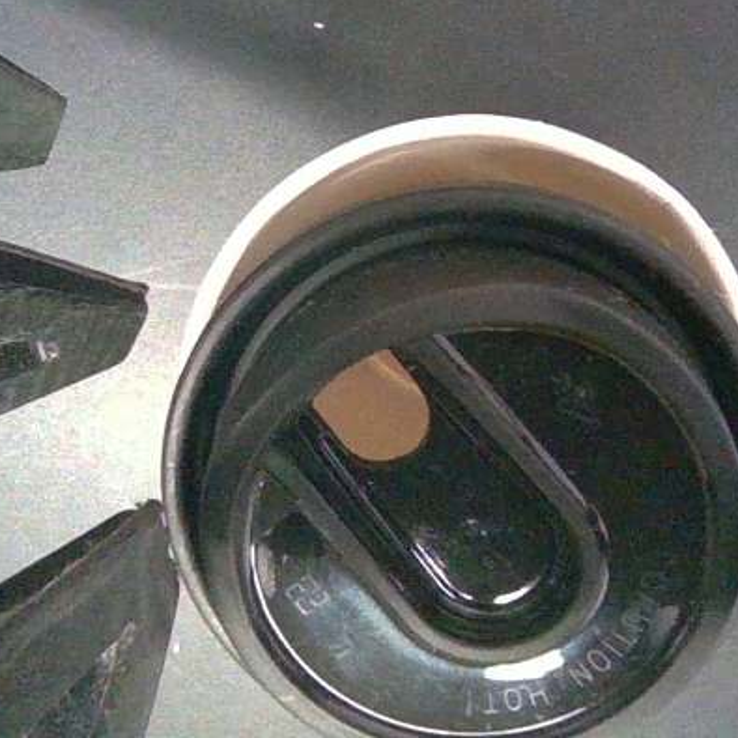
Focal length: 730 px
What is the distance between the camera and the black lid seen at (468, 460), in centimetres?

In camera coordinates, the black lid seen at (468, 460) has a depth of 9.6 cm.

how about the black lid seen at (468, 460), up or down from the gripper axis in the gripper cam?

The gripper, to aim squarely at the black lid seen at (468, 460), must move in the image up.

